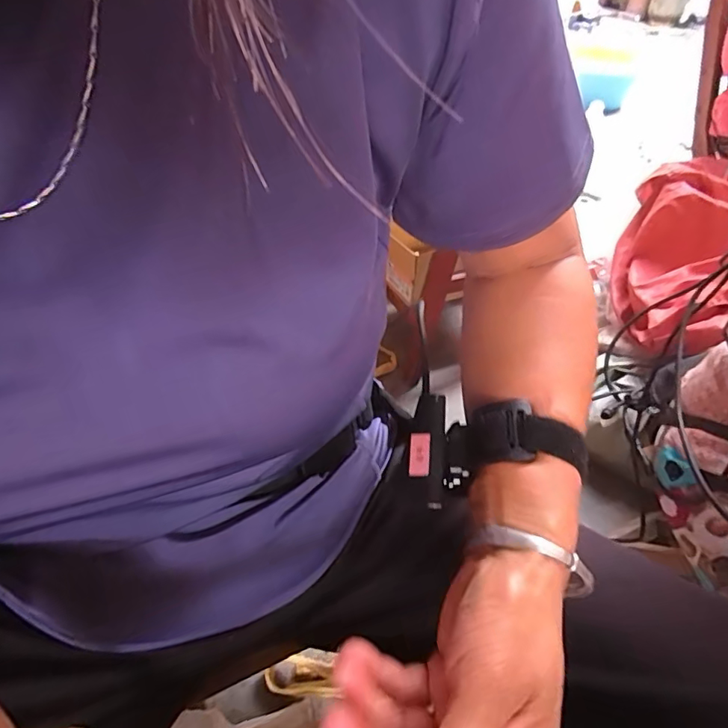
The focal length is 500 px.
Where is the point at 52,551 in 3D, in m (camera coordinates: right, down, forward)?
(-0.181, 0.109, 0.291)

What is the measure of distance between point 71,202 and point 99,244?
1.5 centimetres

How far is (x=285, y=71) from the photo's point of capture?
0.158 metres

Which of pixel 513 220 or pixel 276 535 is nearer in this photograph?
pixel 513 220

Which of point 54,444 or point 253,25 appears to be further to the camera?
point 54,444

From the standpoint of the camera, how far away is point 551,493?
0.827 feet

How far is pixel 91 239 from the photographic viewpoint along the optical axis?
16.9 cm

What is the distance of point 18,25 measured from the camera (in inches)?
5.06

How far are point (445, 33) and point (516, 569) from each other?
8.59 inches

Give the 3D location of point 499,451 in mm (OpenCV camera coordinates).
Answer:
(73, 47, 268)

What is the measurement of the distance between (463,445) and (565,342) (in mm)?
85

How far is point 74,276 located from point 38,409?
5.7 cm

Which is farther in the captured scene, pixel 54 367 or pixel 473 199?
pixel 473 199

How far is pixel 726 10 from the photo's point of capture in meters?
1.271

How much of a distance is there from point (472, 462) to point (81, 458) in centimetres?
19.3

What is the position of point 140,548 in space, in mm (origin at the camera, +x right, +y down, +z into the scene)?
(-126, 103, 282)

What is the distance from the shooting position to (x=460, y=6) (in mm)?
170

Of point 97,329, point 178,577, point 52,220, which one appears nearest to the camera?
point 52,220

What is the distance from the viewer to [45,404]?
0.633 ft

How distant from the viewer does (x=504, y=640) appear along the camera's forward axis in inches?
7.96

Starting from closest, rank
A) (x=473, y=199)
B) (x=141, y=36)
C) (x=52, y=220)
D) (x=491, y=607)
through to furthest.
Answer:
1. (x=141, y=36)
2. (x=52, y=220)
3. (x=491, y=607)
4. (x=473, y=199)

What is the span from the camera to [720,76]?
4.296 ft

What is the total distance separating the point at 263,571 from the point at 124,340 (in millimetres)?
185
